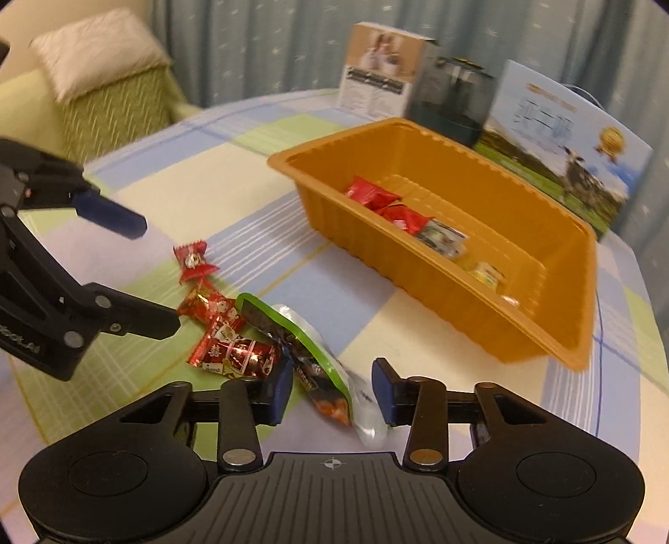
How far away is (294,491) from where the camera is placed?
0.149 ft

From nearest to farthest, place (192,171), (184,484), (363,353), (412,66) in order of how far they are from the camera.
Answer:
(184,484) → (363,353) → (192,171) → (412,66)

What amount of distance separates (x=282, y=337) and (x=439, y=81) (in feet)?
1.58

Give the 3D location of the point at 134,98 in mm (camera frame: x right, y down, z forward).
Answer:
(-661, -587, 789)

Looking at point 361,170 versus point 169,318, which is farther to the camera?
point 361,170

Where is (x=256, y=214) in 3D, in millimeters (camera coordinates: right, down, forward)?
(-72, -54, 287)

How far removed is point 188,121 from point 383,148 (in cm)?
32.0

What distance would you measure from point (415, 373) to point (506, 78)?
1.520 ft

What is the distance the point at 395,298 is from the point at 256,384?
166mm

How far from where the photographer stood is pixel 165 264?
22.5 cm

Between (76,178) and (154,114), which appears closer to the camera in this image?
(76,178)

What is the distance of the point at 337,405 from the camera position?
0.15m

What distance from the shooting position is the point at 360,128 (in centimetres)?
31.0

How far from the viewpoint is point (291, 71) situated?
0.82 m

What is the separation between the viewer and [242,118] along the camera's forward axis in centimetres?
46.0

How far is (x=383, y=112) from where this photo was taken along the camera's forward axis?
0.52 m

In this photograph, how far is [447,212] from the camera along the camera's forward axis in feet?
1.11

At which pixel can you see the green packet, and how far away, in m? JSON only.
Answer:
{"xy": [320, 369], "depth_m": 0.158}
